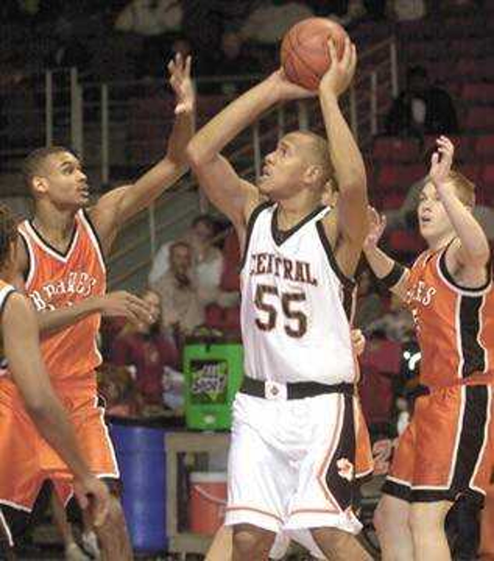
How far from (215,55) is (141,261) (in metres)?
2.63

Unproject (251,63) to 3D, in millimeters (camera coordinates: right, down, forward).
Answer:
(42, -1996, 18188)

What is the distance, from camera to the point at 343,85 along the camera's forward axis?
7.58 metres

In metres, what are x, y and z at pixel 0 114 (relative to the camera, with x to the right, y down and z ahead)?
(-2.33, -1.57, 18.75)

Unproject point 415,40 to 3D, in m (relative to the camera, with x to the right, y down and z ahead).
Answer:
(1.57, -2.23, 18.42)

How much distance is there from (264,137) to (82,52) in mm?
3116

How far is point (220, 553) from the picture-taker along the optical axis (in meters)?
8.03

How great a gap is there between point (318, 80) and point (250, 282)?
840 millimetres

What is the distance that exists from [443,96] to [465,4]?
114 inches

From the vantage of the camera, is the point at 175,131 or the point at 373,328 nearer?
the point at 175,131

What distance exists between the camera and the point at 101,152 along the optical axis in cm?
1750

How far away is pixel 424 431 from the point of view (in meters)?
8.07

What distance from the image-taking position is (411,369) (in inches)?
425

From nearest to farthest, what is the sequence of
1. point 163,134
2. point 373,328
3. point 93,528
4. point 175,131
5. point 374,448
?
point 93,528 → point 175,131 → point 374,448 → point 373,328 → point 163,134

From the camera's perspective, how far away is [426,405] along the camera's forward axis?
26.6ft

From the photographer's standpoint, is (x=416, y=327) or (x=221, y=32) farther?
(x=221, y=32)

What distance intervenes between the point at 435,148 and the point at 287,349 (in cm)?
869

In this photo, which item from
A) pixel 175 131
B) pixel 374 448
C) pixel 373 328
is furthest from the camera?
pixel 373 328

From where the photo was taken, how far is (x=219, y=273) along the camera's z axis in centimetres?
1491

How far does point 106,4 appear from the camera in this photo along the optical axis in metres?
20.6

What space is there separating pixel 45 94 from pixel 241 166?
2307mm

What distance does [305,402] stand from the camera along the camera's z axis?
24.5ft

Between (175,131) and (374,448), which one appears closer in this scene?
(175,131)
